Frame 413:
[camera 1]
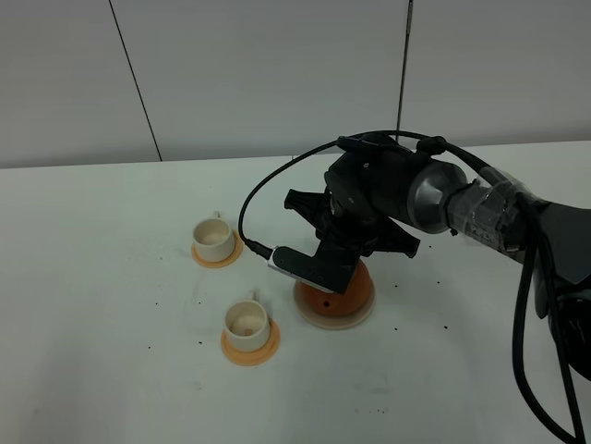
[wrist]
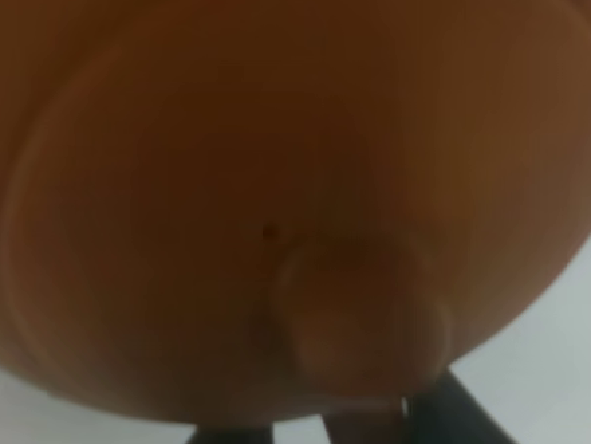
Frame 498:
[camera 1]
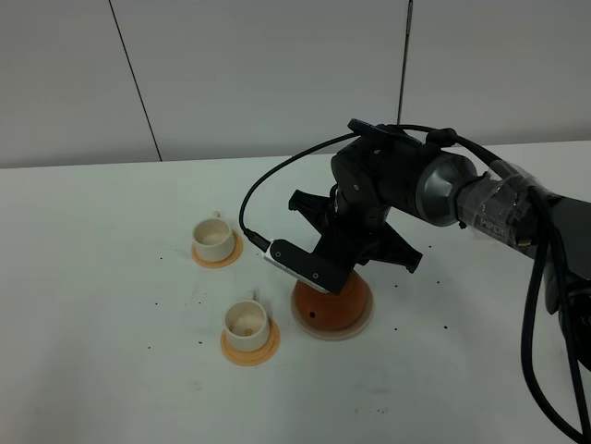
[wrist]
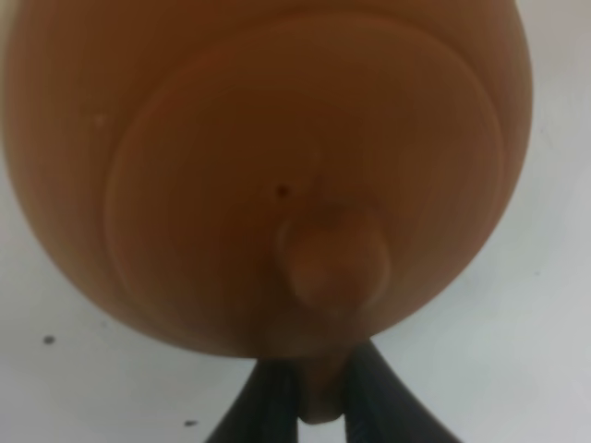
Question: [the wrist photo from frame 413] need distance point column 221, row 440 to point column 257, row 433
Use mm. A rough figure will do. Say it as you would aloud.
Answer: four millimetres

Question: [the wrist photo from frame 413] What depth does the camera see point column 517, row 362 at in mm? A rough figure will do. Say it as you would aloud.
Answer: two hundred fifty-four millimetres

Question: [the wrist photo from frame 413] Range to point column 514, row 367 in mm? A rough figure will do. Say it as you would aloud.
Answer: two hundred fifty-five millimetres

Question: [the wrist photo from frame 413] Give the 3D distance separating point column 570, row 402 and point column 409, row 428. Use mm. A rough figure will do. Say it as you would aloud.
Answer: one hundred ninety-five millimetres

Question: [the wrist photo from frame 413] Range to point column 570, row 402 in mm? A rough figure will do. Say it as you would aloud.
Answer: two hundred seventy-seven millimetres

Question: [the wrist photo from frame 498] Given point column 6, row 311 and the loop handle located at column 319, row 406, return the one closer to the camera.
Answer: the loop handle located at column 319, row 406

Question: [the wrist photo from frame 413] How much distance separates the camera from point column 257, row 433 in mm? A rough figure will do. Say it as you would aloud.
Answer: ninety-six millimetres

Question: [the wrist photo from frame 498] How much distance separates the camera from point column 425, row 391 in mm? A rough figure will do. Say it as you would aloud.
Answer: two hundred fifty millimetres

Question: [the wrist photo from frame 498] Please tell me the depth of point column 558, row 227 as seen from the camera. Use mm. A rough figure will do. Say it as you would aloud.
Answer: two hundred eighteen millimetres

